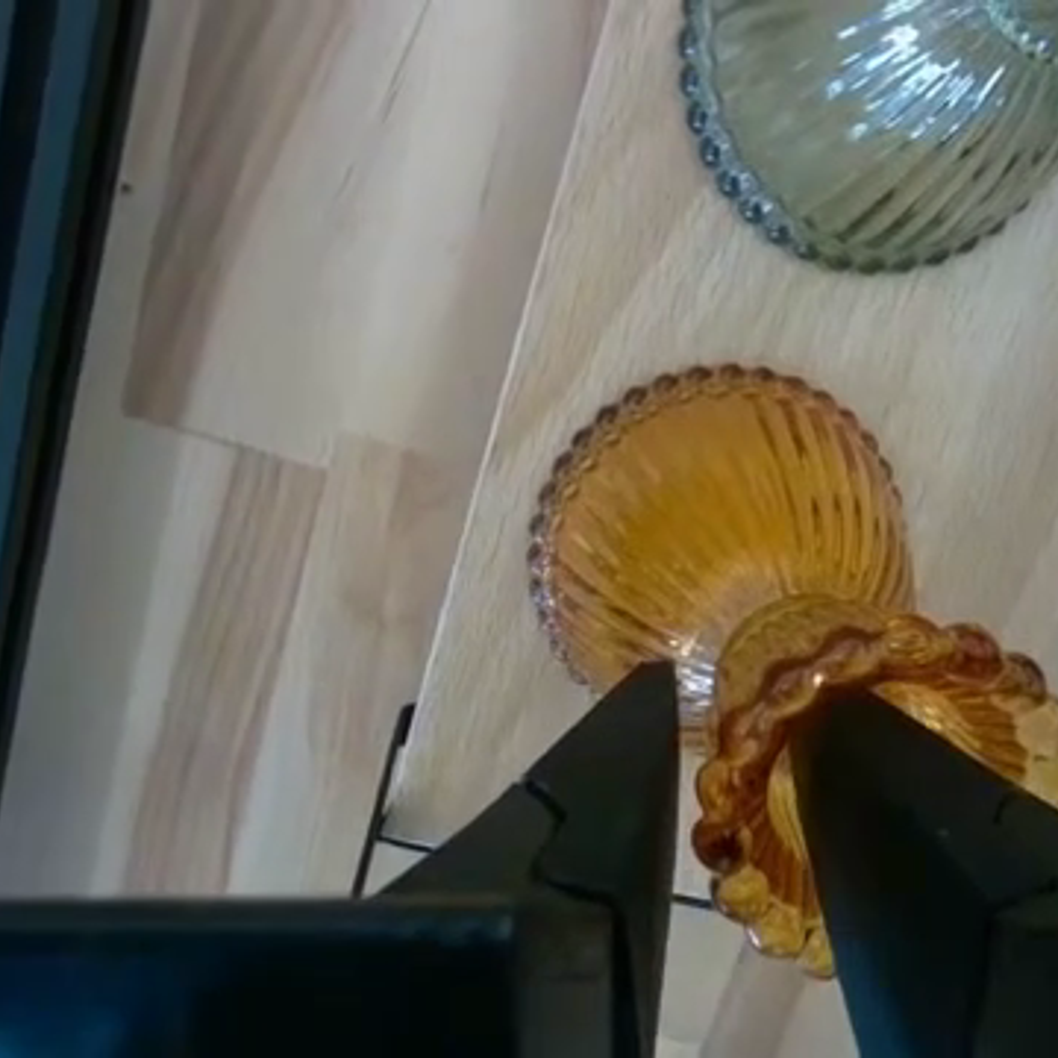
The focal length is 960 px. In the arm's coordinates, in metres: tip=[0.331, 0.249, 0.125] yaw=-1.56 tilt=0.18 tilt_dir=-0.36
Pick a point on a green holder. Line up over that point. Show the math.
Green holder: at (909, 119)
Going straight down, the gripper lands at: (675, 556)
Gap right in the image ≈ 0.036 m
Gap up in the image ≈ 0.078 m
Image right, in the arm's axes = (cos(yaw), sin(yaw)) = (cos(-1.56), sin(-1.56)) = (0.011, -1.000)
Image up, in the arm's axes = (-sin(yaw), cos(yaw)) = (1.000, 0.011)
Move = gap right · image right + gap up · image up = 0.036 · (0.011, -1.000) + 0.078 · (1.000, 0.011) = (0.078, -0.035) m
Goal = tip + move = (0.331, 0.249) + (0.078, -0.035) = (0.409, 0.214) m
Distance to move = √(0.078² + (-0.035)²) = 0.085 m
Already lined up (within 0.02 m)? 0.085 ≥ 0.02, so no
